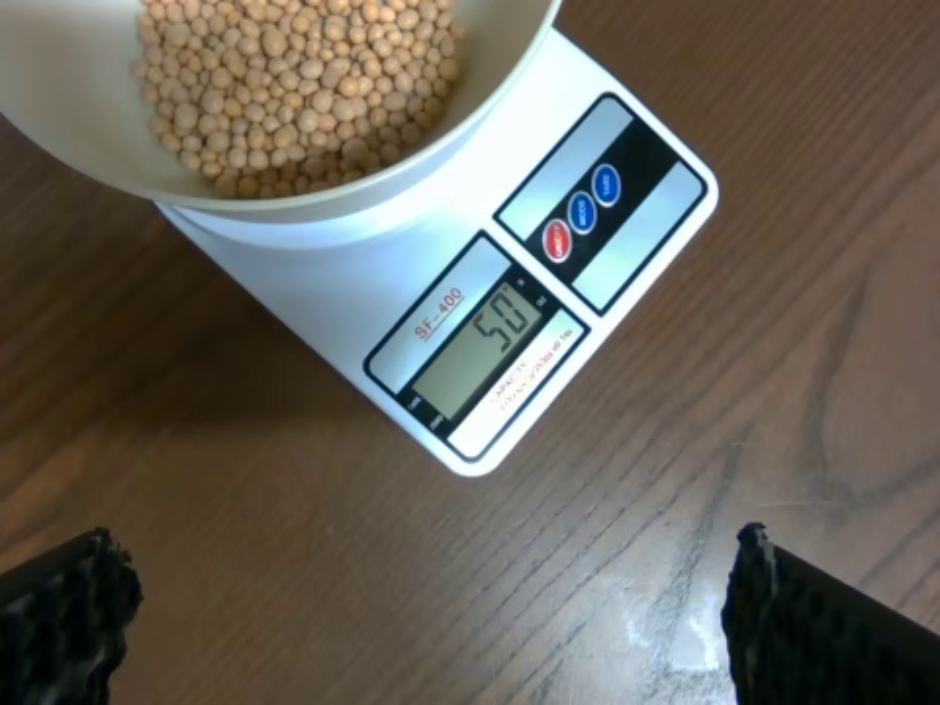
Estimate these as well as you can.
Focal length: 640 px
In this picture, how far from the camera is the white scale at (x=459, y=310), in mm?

about 237 millimeters

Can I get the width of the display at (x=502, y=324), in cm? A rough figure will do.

about 2 centimeters

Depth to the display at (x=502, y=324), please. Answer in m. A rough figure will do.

about 0.24 meters

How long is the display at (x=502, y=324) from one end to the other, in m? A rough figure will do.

about 0.05 meters

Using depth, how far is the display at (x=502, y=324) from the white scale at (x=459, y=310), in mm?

about 17 millimeters

